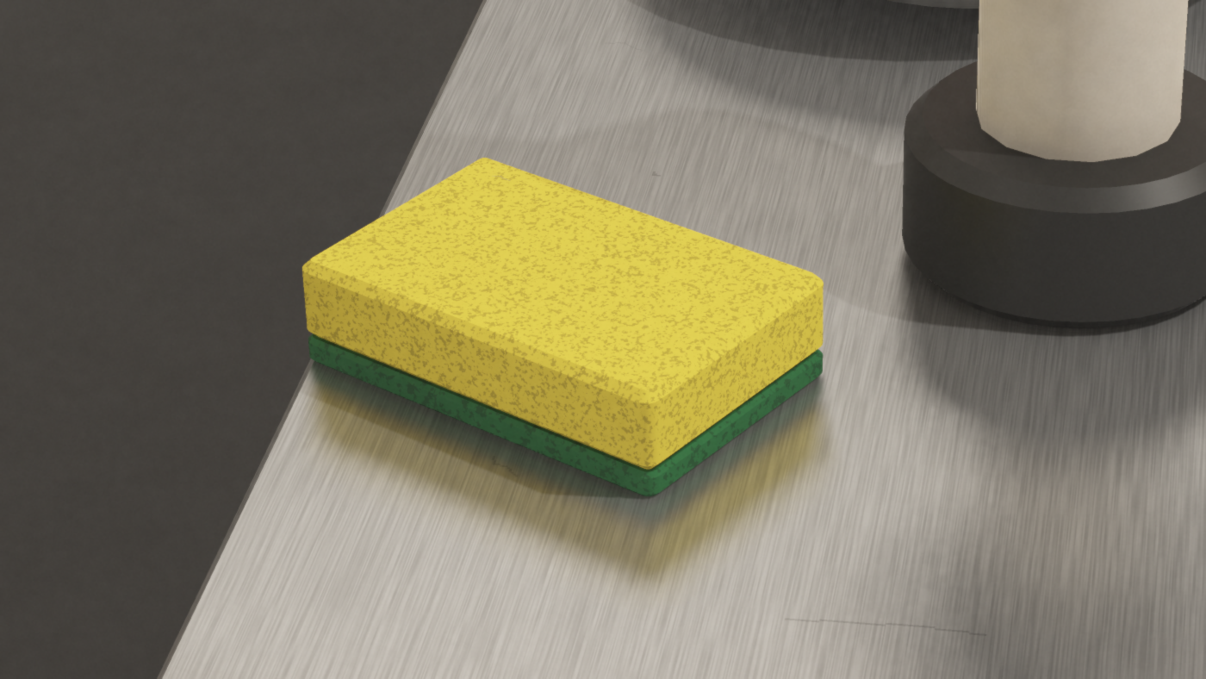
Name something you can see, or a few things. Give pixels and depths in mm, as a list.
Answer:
- sponge [566, 323]: 709 mm

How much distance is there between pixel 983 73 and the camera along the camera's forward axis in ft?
2.462

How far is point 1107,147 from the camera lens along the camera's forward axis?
74.1 cm

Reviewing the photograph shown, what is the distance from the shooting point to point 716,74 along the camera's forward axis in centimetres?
86.3

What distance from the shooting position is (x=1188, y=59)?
863 millimetres

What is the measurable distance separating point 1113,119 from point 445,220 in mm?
147

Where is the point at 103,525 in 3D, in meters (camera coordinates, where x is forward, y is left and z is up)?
(2.053, 0.300, -0.112)

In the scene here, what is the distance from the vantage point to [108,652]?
194.1 cm

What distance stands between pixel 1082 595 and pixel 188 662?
173mm

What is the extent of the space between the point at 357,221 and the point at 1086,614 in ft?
5.706

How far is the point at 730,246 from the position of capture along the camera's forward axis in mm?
735

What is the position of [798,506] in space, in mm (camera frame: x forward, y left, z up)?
(693, -40, -34)

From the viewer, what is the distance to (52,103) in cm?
254.2

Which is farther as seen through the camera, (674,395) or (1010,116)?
(1010,116)

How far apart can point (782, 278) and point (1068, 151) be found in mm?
72

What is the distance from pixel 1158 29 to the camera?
73.2 centimetres
